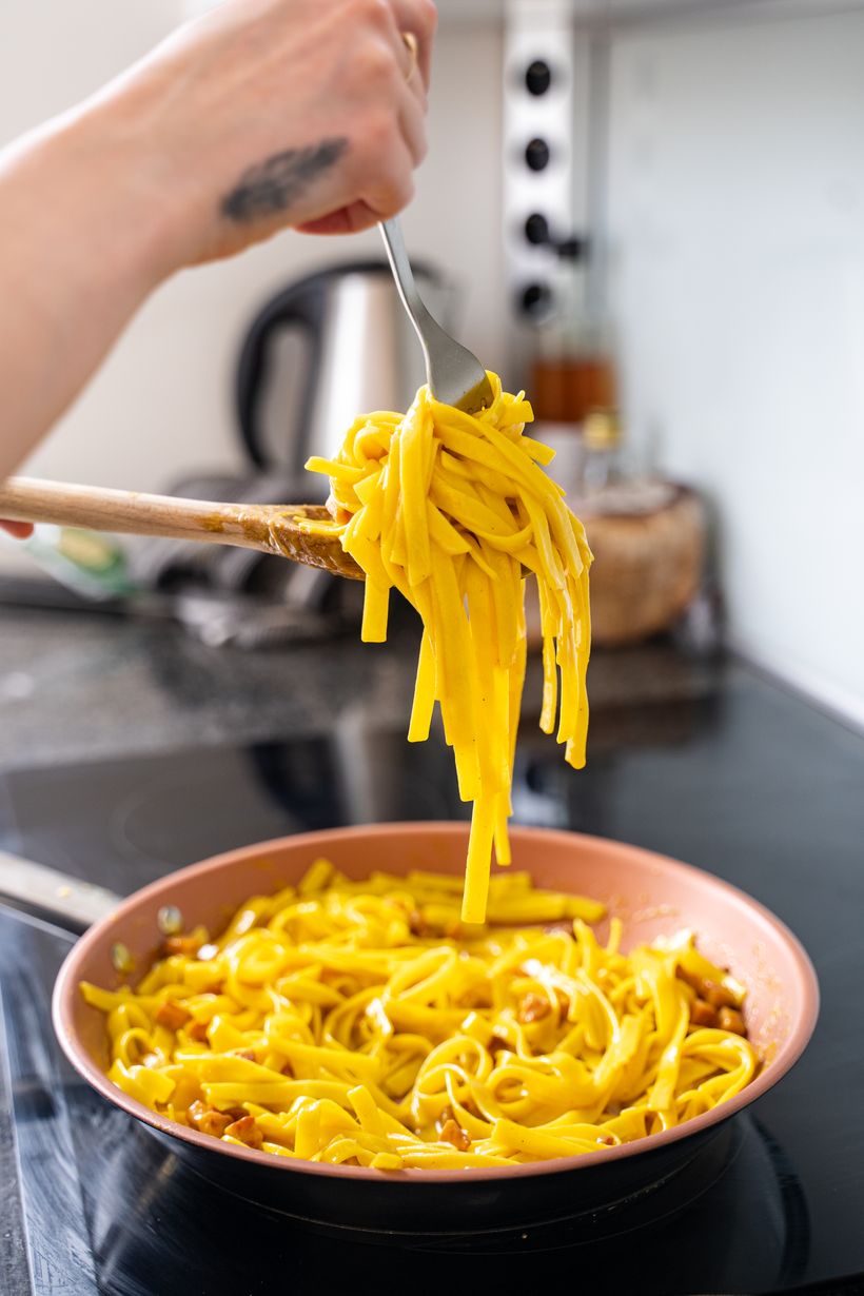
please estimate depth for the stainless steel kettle 5.1 ft
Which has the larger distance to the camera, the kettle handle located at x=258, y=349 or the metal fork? The kettle handle
